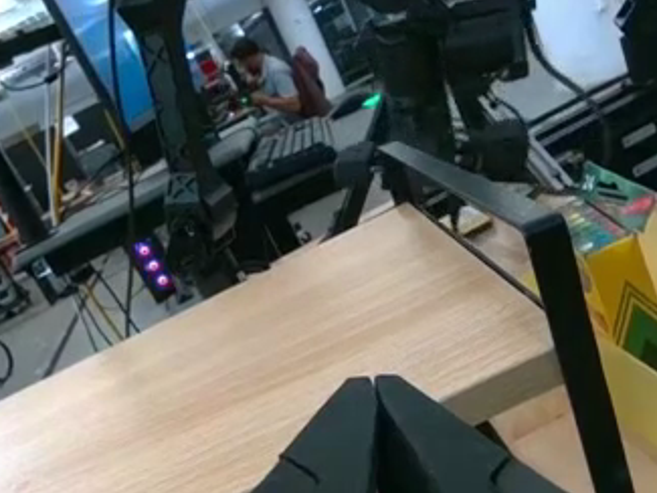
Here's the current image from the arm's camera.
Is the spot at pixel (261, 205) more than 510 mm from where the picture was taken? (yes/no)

Yes

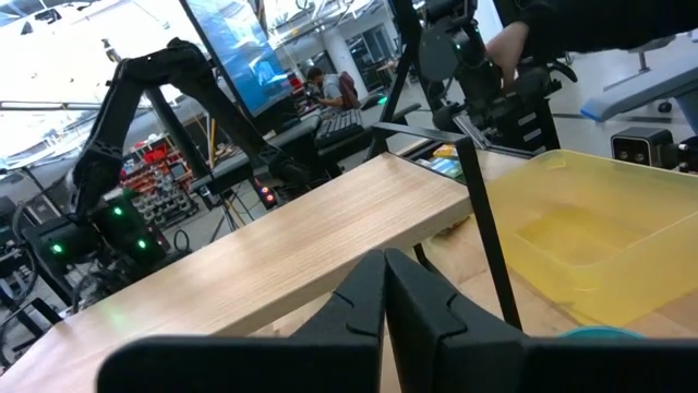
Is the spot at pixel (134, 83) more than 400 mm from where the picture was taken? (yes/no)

Yes

